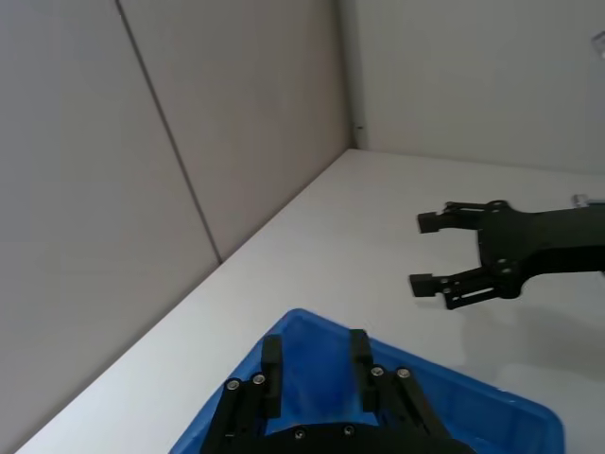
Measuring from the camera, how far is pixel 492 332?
0.40 meters

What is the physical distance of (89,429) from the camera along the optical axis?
36.6cm

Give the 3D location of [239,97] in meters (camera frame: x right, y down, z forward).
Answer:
(-0.094, -0.181, 0.544)

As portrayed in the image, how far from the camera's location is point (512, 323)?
40.0 centimetres

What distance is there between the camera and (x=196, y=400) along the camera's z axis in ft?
1.25

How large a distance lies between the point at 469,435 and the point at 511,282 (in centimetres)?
15.2

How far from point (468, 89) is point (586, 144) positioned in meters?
0.20

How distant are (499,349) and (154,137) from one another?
0.45 metres

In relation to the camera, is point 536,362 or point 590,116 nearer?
point 536,362

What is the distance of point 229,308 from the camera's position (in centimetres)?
48.2

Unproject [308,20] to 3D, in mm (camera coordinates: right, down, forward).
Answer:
(8, -347, 640)

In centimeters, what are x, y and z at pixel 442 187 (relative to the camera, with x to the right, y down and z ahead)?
(24.1, -5.8, 64.5)

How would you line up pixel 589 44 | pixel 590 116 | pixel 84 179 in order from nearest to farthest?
pixel 84 179 < pixel 589 44 < pixel 590 116

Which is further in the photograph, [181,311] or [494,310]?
[181,311]

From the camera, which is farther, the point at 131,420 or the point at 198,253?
the point at 198,253

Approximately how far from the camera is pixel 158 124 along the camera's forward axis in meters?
0.45

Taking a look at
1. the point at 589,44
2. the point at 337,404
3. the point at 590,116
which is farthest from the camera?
the point at 590,116

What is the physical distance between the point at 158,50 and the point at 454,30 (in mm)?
462

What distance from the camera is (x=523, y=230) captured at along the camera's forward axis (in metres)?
0.27

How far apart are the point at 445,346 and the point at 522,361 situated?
0.233 ft

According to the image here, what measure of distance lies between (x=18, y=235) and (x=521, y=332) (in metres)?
0.51

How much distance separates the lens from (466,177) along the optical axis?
661 mm

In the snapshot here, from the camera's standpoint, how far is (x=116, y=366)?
16.76 inches
